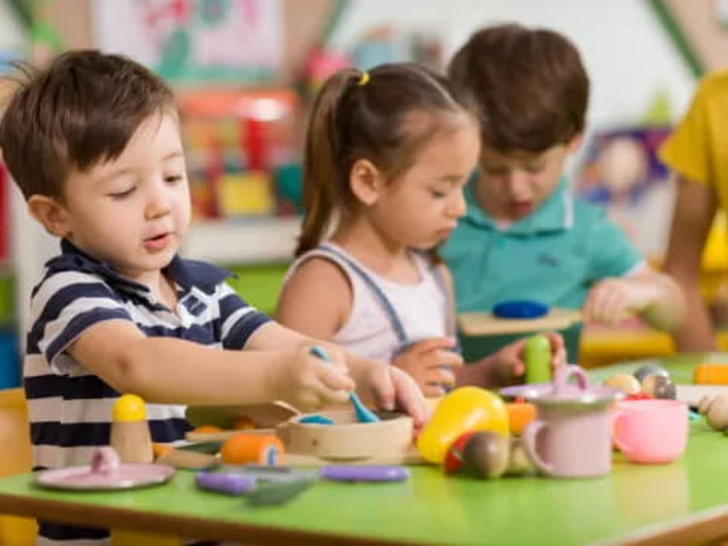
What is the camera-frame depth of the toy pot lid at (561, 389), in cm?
223.1
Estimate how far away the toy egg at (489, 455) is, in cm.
220.8
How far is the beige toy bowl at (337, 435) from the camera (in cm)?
231.8
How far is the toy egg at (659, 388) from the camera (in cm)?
259.6
